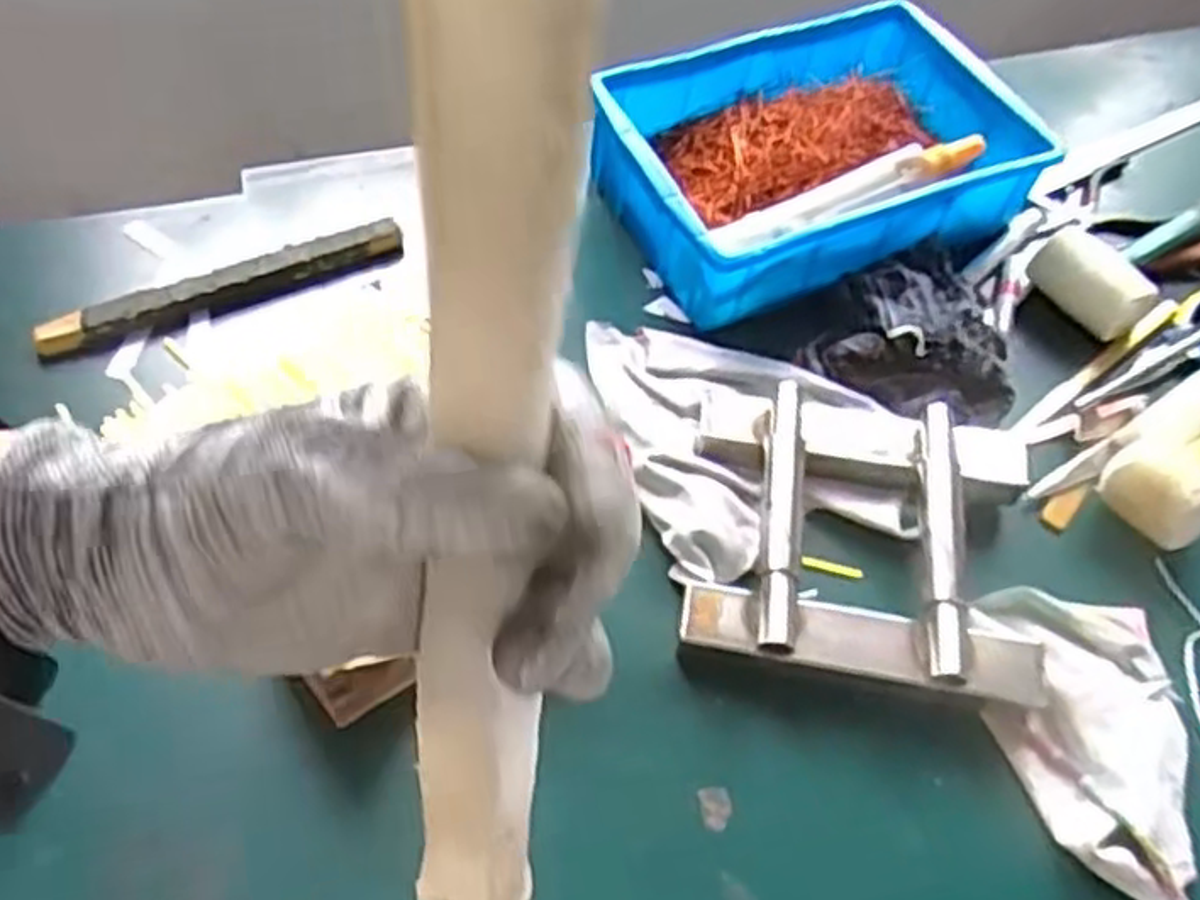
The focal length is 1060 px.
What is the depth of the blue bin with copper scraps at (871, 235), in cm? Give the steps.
Opposite edges: (612, 214), (1009, 88)
Actual span: about 31.2 cm
Span in pixels = sqrt((1009 - 612)^2 + (214 - 88)^2) = 417 px
Depth = focal length * actual span / span in pixels = 1060 * 31.2 / 417 = 79.3 cm
